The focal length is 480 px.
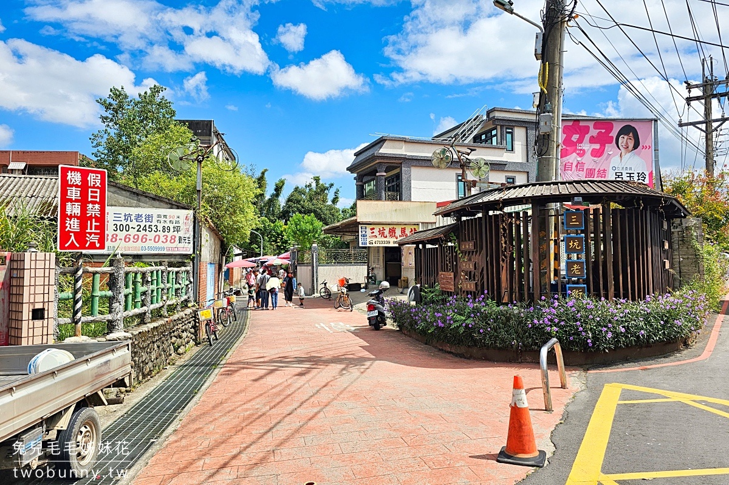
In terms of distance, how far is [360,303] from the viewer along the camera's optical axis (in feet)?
76.7

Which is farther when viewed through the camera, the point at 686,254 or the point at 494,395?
the point at 686,254

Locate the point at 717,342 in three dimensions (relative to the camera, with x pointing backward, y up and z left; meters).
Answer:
(-10.07, -2.08, -7.35)

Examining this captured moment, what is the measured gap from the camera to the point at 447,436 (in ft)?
17.1

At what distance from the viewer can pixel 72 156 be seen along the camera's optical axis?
41.4 metres

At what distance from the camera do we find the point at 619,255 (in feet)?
30.7

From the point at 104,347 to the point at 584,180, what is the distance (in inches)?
337

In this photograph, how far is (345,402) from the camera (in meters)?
6.59

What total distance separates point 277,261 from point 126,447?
1097 inches

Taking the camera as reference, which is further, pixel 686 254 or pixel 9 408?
pixel 686 254

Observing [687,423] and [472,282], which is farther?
[472,282]

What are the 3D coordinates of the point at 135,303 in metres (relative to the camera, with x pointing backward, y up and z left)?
(-8.46, -1.06, 4.00)

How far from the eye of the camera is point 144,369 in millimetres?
7855

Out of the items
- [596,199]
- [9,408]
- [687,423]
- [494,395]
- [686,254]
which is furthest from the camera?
[686,254]

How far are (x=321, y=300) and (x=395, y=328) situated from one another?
12.3 meters

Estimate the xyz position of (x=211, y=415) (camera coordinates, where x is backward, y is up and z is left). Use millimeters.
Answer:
(-6191, -2214, 1954)

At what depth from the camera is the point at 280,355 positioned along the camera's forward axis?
33.9 ft

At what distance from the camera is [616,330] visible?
8.45 m

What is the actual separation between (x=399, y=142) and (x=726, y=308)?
18.6m

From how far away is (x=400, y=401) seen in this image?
21.6 ft

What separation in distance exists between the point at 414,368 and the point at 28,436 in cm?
633

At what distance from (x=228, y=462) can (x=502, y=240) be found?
705cm

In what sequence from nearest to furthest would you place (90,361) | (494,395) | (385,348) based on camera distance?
(90,361)
(494,395)
(385,348)
